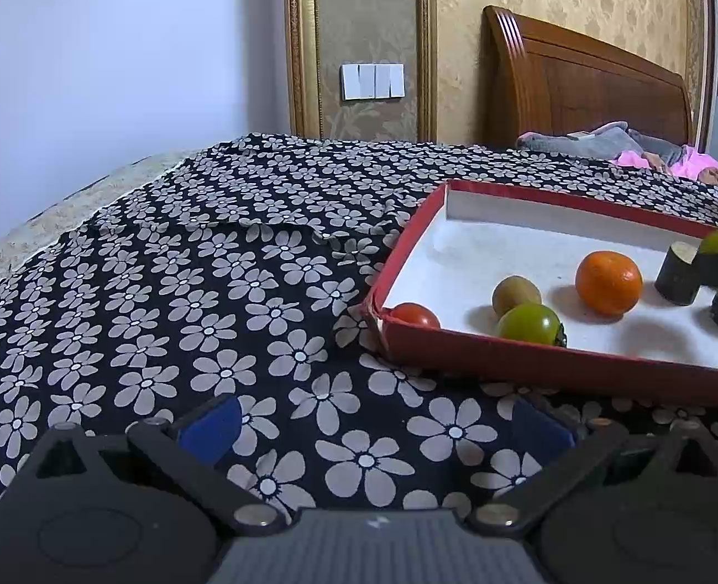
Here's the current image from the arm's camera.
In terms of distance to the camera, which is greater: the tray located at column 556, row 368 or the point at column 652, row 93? The point at column 652, row 93 is deeper.
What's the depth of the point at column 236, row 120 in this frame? Depth: 35.4 inches.
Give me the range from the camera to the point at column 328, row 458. Roughly 5.9 inches from the viewpoint.
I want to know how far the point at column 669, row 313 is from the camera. Somewhere near 8.7 inches.
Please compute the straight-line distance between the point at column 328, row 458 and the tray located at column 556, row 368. About 4.1 inches apart.
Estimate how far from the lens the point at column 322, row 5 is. It's roughly 30.8 inches from the lens.
